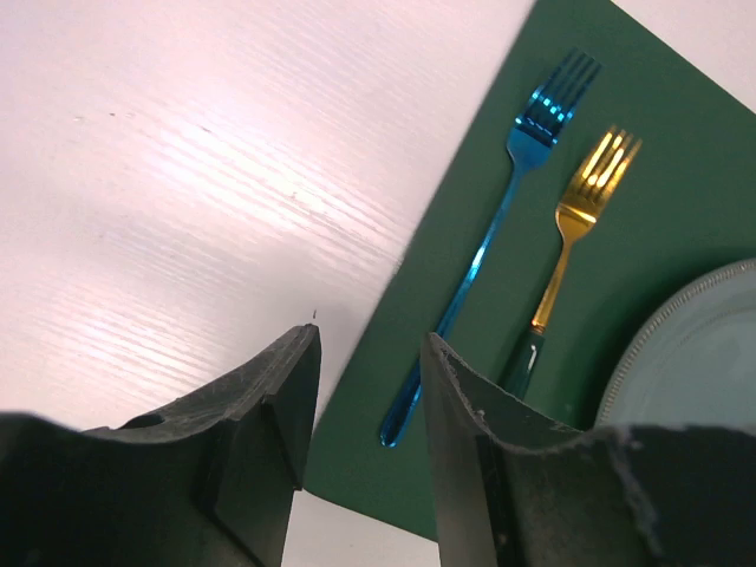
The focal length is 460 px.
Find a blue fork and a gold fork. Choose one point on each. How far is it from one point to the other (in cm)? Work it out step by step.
Blue fork: at (549, 109), depth ~ 23.2 cm
Gold fork: at (594, 182), depth ~ 24.1 cm
Difference in the image plane ~ 4.4 cm
Depth difference = 24.1 - 23.2 = 0.9 cm
Total distance = sqrt(difference in the image plane**2 + depth difference**2) = sqrt(4.4**2 + 0.9**2) = 4.5 cm
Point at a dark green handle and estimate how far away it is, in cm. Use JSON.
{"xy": [515, 380], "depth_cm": 24.1}
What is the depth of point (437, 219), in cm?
23.2
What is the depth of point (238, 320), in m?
0.217
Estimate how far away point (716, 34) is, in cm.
25.7
